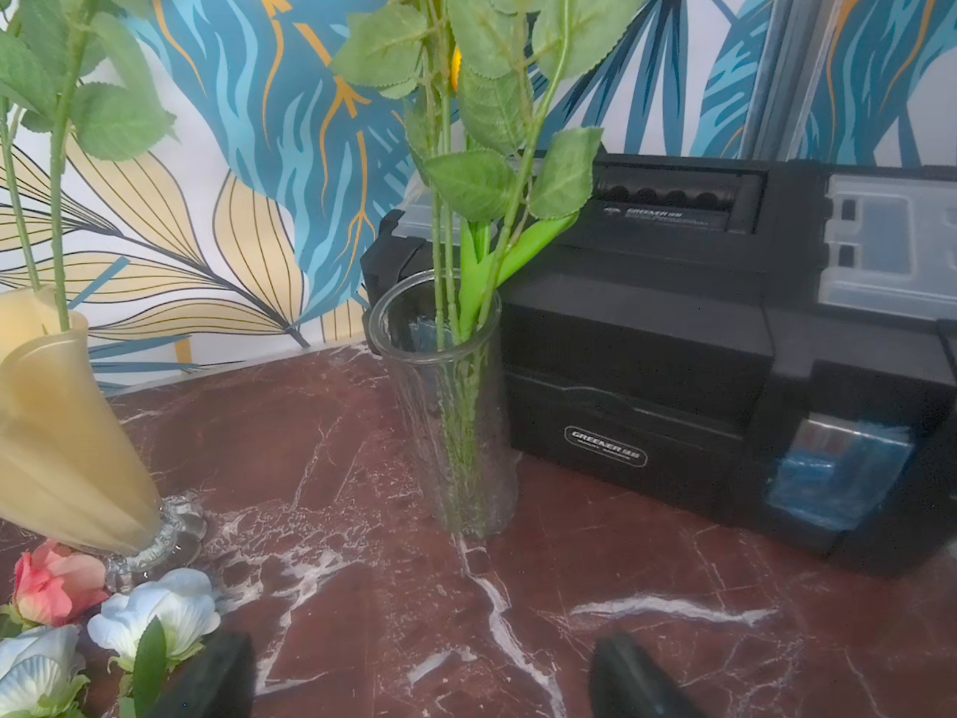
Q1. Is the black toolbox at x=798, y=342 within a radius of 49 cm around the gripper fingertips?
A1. yes

